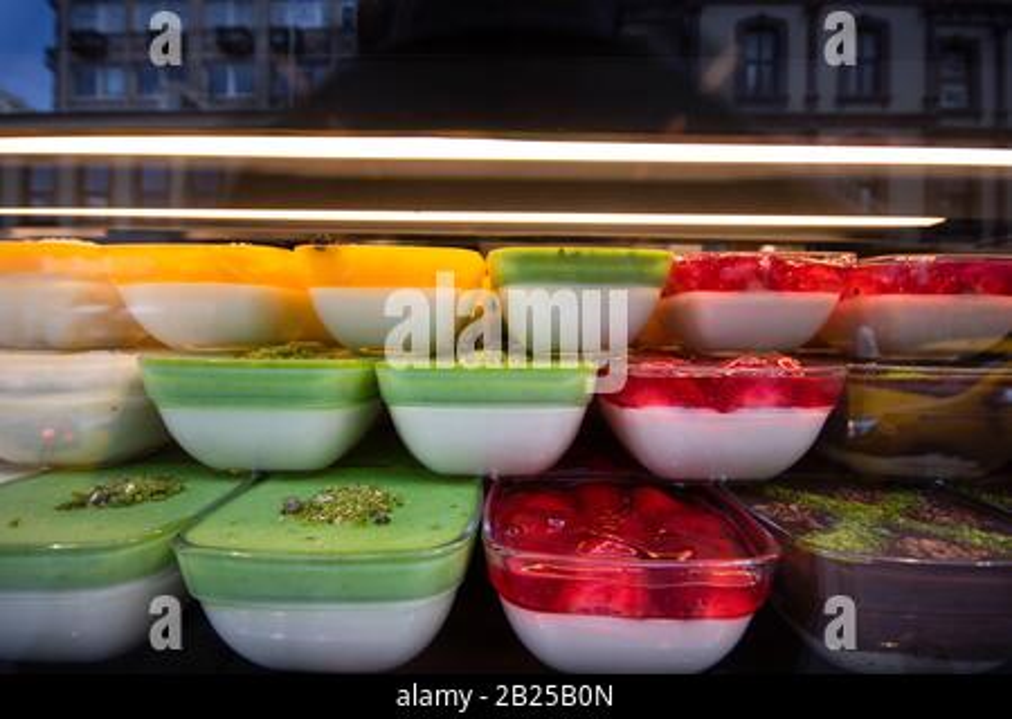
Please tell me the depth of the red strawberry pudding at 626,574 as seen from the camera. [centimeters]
29.4
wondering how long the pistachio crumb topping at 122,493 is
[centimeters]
5.6
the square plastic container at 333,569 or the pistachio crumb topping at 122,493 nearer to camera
square plastic container
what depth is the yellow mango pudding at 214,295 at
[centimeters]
36.8
